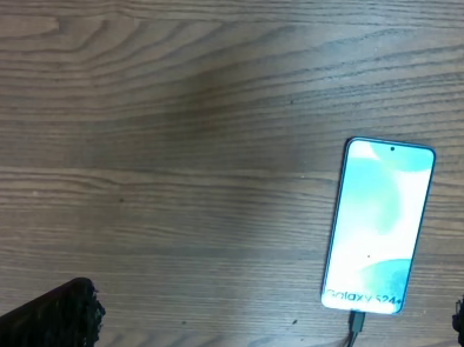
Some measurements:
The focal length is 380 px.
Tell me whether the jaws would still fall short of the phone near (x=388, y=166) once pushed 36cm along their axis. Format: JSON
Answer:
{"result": false}
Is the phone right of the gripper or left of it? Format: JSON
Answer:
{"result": "right"}
